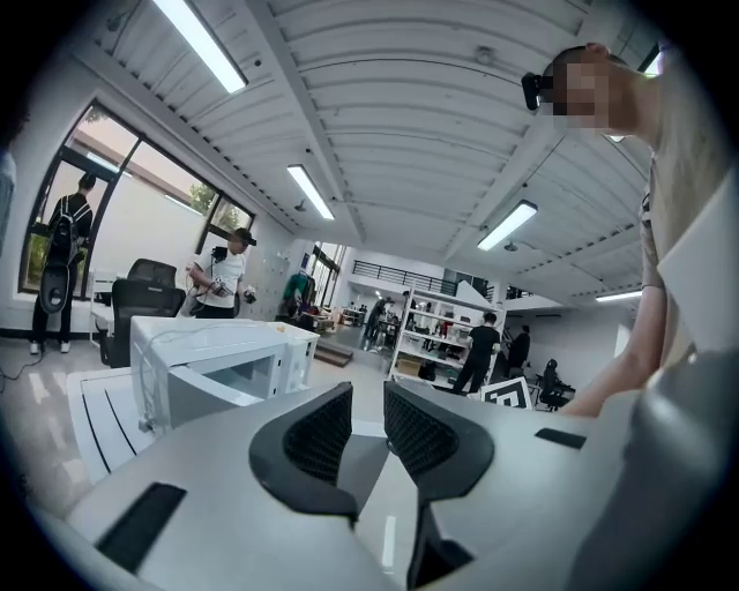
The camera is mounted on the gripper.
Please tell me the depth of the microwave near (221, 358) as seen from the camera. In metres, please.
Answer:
About 0.30 m.
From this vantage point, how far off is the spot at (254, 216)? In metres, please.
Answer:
I'd estimate 3.30 m.
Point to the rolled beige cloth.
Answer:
I can't see the rolled beige cloth here.
